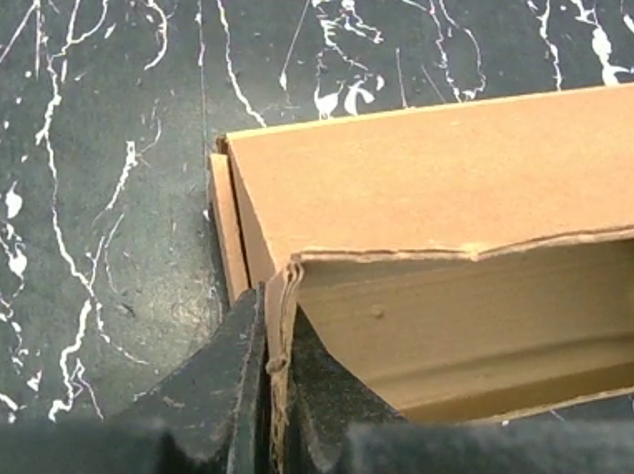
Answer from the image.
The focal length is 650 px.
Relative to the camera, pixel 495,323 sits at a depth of 23.8 cm.
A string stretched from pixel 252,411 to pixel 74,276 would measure 16.2 cm.
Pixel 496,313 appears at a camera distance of 23.8 cm.
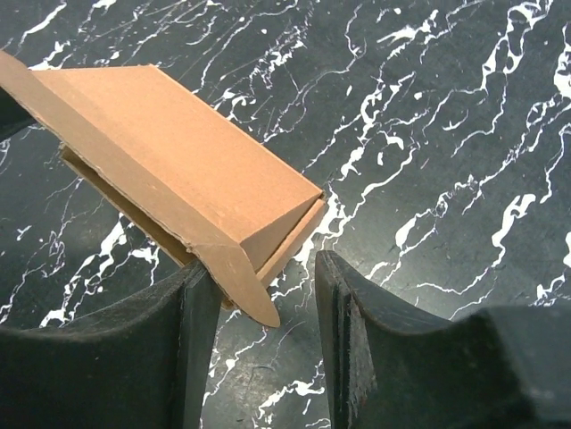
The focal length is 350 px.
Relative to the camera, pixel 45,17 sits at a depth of 35.7 cm.
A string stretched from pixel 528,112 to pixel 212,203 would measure 27.7 cm.
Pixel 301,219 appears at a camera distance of 22.1 cm.
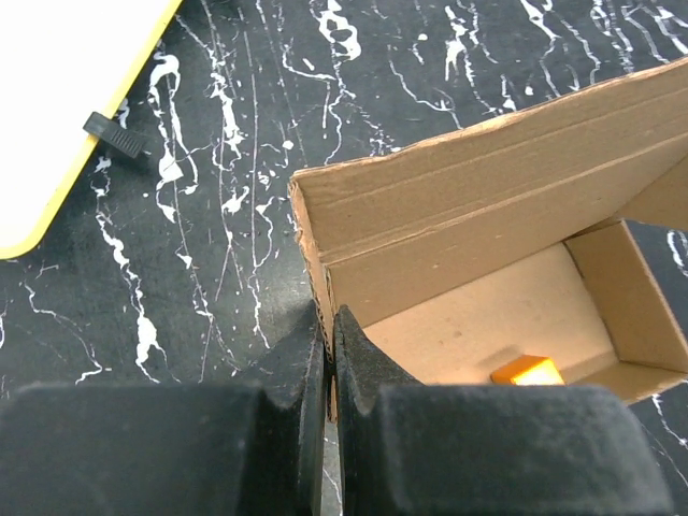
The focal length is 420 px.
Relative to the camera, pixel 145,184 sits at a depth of 27.3 cm.
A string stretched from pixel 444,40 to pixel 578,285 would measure 20.5 cm.
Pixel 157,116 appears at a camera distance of 28.2 cm.
